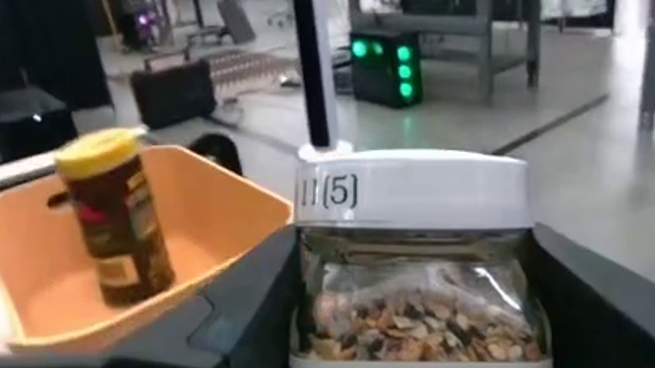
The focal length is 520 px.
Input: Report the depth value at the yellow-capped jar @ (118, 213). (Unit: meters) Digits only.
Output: 0.34
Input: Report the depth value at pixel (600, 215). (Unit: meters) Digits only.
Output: 2.03
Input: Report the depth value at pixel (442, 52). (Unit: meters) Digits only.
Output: 4.02
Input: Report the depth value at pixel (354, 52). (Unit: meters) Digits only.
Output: 3.75
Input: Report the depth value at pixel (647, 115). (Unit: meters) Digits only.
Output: 2.71
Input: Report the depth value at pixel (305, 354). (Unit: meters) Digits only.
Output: 0.09
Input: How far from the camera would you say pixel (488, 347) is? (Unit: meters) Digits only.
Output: 0.08
